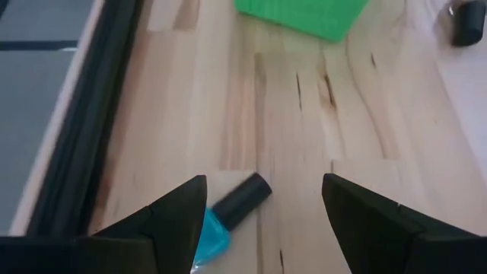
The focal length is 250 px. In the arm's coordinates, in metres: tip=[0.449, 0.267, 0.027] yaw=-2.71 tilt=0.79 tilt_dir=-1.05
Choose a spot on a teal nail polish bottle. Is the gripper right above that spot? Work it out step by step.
Teal nail polish bottle: pixel (217, 227)
Spot straight below the gripper: (268, 197)
Error right in the image: about -0.026 m
Error up in the image: about -0.017 m
Image right, in the arm's axes = (cos(yaw), sin(yaw)) = (cos(-2.71), sin(-2.71)) = (-0.908, -0.418)
Image up, in the arm's axes = (-sin(yaw), cos(yaw)) = (0.418, -0.908)
Move = error right * image right + error up * image up = -0.026 * (-0.908, -0.418) + (-0.017) * (0.418, -0.908) = (0.017, 0.026) m
New position = tip + move = (0.449, 0.267) + (0.017, 0.026) = (0.466, 0.293) m
Distance to move = sqrt(0.017^2 + 0.026^2) = 0.031 m
Lined up (within 0.02 m)? 0.031 >= 0.02, so no
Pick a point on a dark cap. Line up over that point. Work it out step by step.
Dark cap: pixel (243, 195)
Spot straight below the gripper: (268, 197)
Error right in the image: about -0.013 m
Error up in the image: about 0.000 m
Image right, in the arm's axes = (cos(yaw), sin(yaw)) = (cos(-2.71), sin(-2.71)) = (-0.908, -0.418)
Image up, in the arm's axes = (-sin(yaw), cos(yaw)) = (0.418, -0.908)
Move = error right * image right + error up * image up = -0.013 * (-0.908, -0.418) + 0.000 * (0.418, -0.908) = (0.012, 0.005) m
New position = tip + move = (0.449, 0.267) + (0.012, 0.005) = (0.461, 0.272) m
Distance to move = sqrt(0.012^2 + 0.005^2) = 0.013 m
Already lined up (within 0.02 m)? 0.013 < 0.02, so yes
